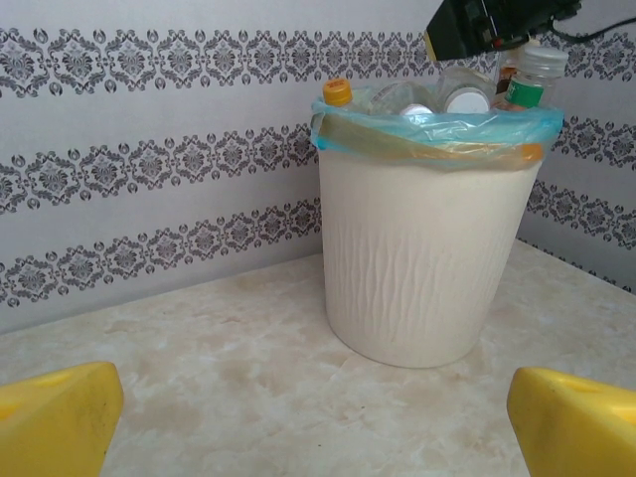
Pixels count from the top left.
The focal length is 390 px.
### Which has the larger distance to the camera, pixel (191, 62) or pixel (472, 29)?
pixel (191, 62)

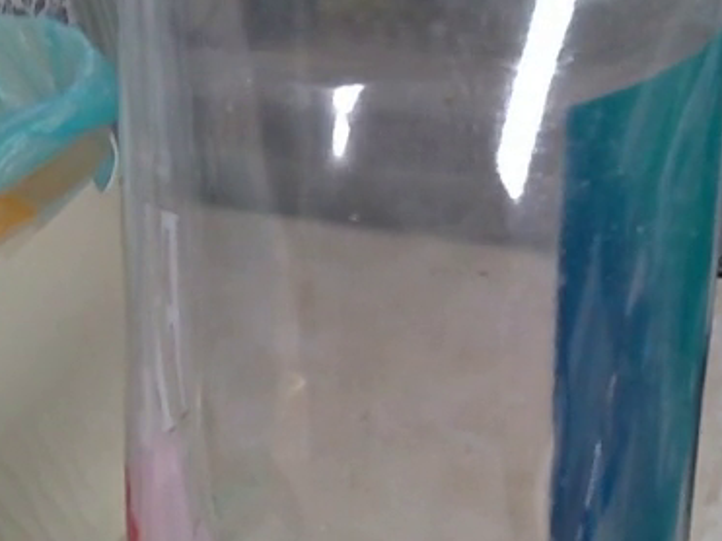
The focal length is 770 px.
### Which has the larger distance to the camera, pixel (8, 144) or pixel (32, 411)?
pixel (32, 411)

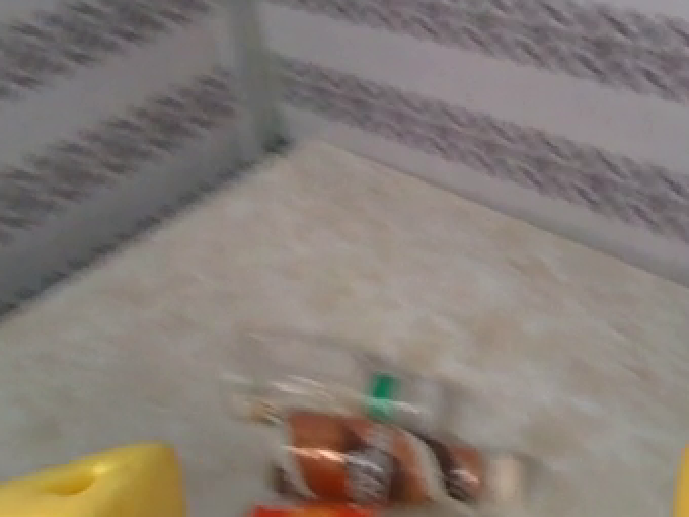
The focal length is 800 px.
### Which has the larger distance to the camera, pixel (73, 205) or pixel (144, 408)?
pixel (73, 205)

